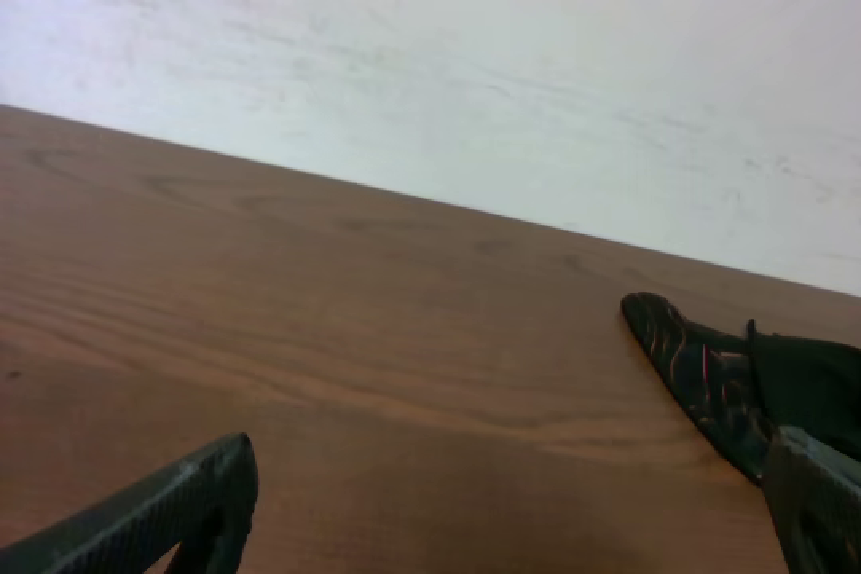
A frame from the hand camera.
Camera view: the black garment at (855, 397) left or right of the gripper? right
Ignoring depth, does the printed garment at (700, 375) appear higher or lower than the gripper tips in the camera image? higher
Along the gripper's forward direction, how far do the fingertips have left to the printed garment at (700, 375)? 26.9 cm
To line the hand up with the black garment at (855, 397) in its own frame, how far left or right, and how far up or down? right 27.1 cm, down 17.5 cm
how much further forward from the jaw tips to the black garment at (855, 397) 25.7 cm
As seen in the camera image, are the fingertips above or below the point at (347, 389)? below
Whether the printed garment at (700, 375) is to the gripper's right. yes
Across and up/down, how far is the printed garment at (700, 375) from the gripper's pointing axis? right 15.2 cm, down 16.2 cm
